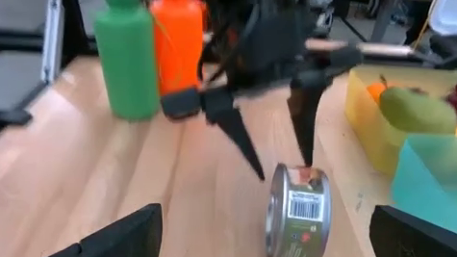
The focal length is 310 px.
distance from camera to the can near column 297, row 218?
Around 0.221 m.
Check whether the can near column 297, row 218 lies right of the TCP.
Yes.
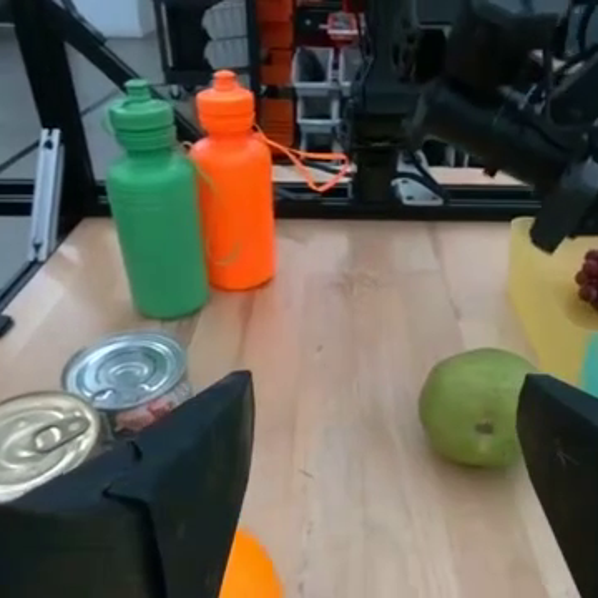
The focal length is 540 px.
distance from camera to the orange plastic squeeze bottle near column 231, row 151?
Around 0.456 m.
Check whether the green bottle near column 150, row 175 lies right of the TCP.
No.
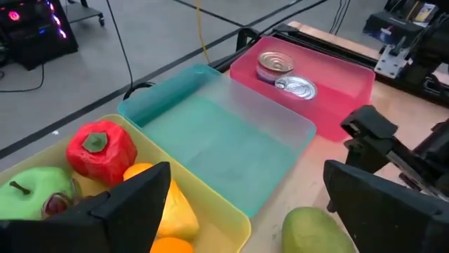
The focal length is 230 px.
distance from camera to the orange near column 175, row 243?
Around 0.232 m.
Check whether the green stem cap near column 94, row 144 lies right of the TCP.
No.
